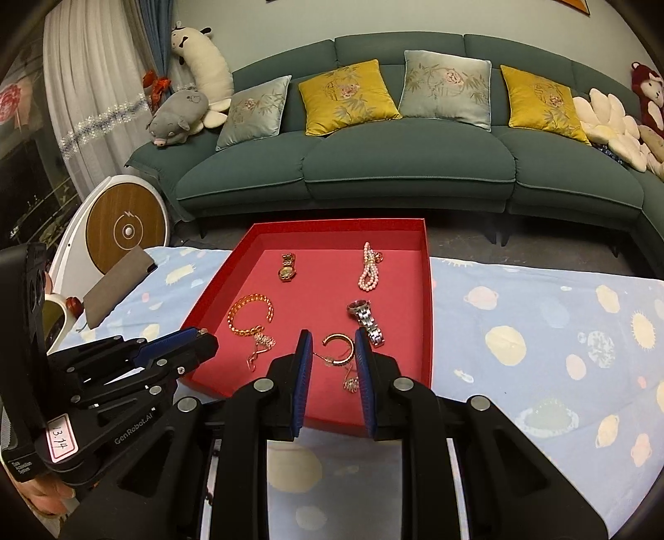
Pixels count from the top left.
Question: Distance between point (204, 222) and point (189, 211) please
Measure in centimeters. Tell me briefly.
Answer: Between point (204, 222) and point (189, 211), the distance is 31.7 centimeters.

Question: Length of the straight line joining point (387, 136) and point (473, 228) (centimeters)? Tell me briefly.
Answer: A string stretched from point (387, 136) to point (473, 228) would measure 50.4 centimeters.

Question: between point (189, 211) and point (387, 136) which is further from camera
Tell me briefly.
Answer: Of the two, point (189, 211) and point (387, 136), the farther is point (189, 211).

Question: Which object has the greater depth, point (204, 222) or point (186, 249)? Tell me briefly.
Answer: As for point (204, 222) and point (186, 249), the farther away is point (204, 222).

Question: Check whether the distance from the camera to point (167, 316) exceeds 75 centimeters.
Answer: no

